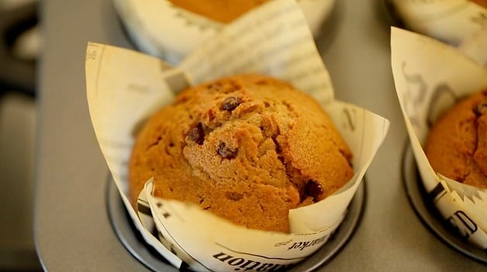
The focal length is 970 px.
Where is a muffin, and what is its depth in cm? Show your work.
Position in the image: (242, 150)
Opposite edges: (133, 147), (350, 155)
Size in the image = sqrt((350 - 133)^2 + (155 - 147)^2) = 217 px
Physical size: about 6.6 cm
Depth = focal length * physical size / size in the image = 970 * 6.6 / 217 = 29.5 cm
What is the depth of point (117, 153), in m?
0.31
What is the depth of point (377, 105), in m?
0.34
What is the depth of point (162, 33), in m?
0.34
